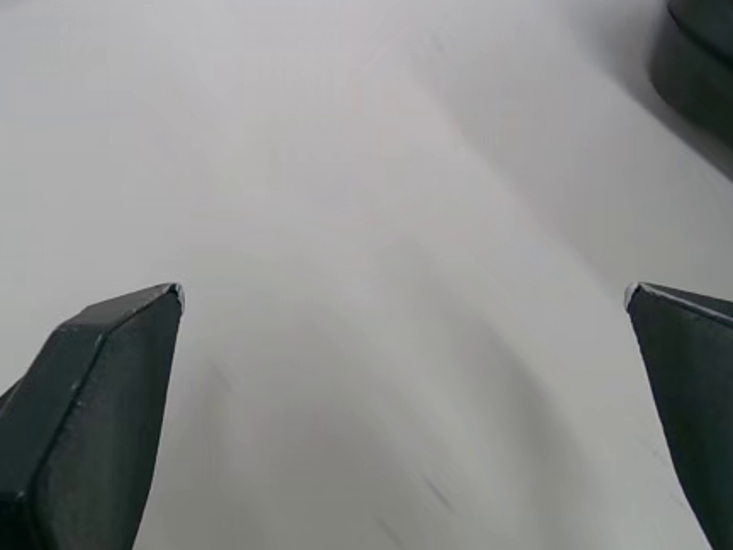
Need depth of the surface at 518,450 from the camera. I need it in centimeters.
13.9cm
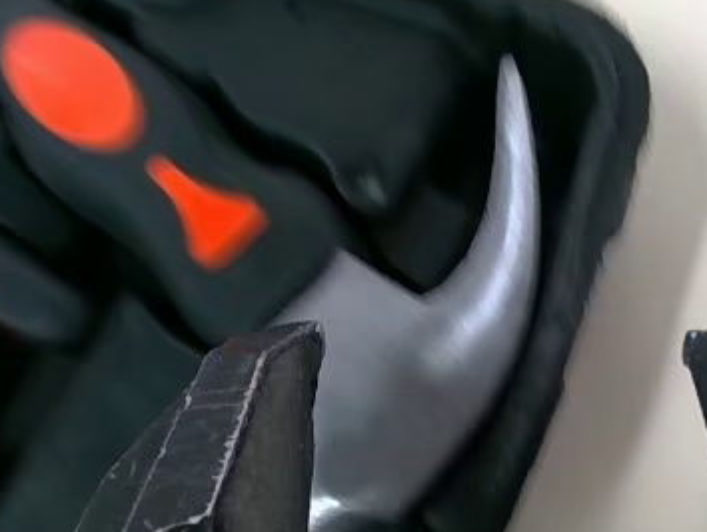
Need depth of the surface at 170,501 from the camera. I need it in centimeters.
6.3cm
